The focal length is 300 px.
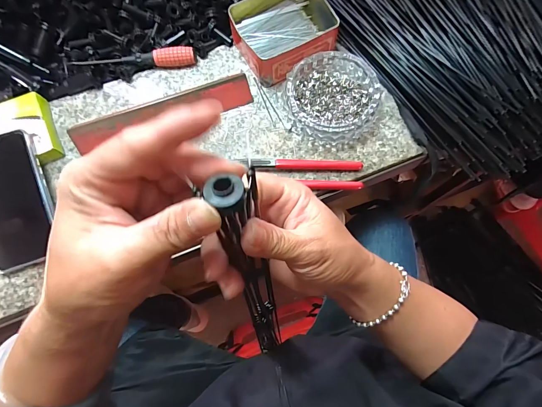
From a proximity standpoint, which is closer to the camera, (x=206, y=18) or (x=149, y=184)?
(x=149, y=184)

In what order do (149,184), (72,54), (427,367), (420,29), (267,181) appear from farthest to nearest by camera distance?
(72,54), (420,29), (427,367), (267,181), (149,184)

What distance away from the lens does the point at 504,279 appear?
3.306ft

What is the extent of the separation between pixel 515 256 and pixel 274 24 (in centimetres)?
117.3

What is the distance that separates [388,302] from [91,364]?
212 mm

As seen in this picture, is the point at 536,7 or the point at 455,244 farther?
the point at 455,244

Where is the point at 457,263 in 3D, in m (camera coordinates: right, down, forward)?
(0.670, 0.219, 1.041)

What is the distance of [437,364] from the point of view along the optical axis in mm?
241

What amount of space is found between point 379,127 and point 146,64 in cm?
33.1

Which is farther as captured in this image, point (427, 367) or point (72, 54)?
point (72, 54)

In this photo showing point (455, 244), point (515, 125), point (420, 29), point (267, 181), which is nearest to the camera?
point (267, 181)

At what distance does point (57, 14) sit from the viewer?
44.4 centimetres

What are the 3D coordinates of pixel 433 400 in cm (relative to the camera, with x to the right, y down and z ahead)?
(14.0, 17.0, 24.3)

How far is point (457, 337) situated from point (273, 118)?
1.059ft

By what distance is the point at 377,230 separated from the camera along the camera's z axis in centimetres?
49.7

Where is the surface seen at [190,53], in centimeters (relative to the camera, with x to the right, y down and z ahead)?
(-10.9, -20.3, 43.0)

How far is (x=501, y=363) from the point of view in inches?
9.04

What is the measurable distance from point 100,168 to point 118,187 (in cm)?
1.3

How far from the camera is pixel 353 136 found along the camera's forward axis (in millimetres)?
391

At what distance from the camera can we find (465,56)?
1.269 ft

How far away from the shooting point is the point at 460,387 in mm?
232

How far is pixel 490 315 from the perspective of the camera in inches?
38.81

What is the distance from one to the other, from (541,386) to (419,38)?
407 mm
